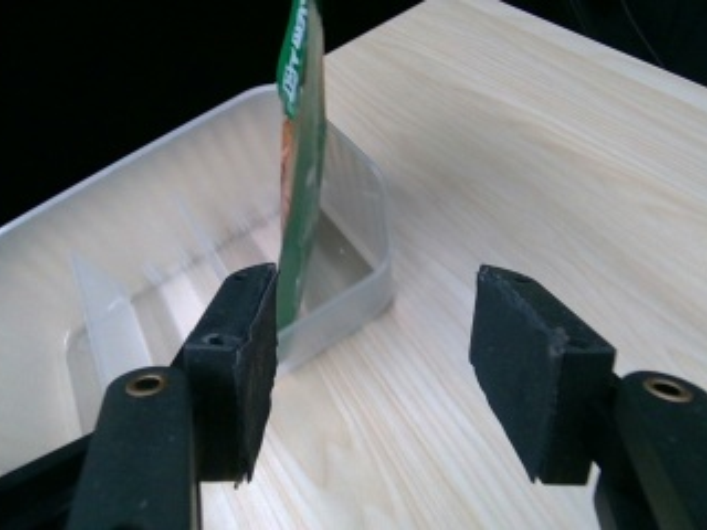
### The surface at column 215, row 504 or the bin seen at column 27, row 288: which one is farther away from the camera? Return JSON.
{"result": "bin seen at column 27, row 288"}

